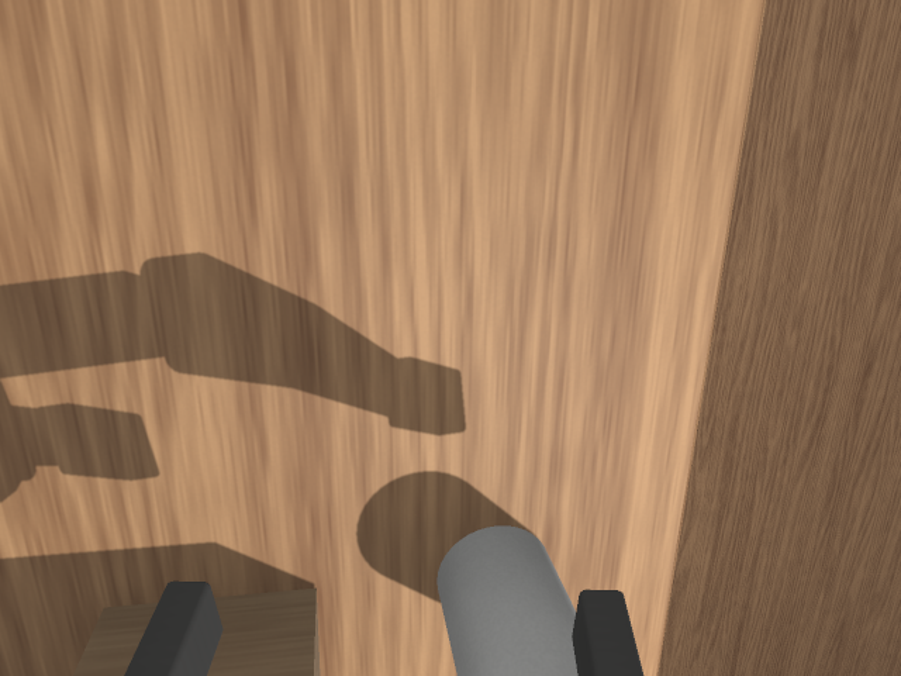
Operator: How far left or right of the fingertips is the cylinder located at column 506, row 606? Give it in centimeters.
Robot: 2.1cm to the right.
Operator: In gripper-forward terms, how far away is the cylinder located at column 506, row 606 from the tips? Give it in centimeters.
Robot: 1.5cm.
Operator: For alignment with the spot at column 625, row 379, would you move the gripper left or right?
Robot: Right.
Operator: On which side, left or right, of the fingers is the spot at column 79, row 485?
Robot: Left.
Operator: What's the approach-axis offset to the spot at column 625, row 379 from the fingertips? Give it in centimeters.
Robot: 5.5cm.
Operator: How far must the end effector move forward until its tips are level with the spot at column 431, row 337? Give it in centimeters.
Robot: 4.9cm.
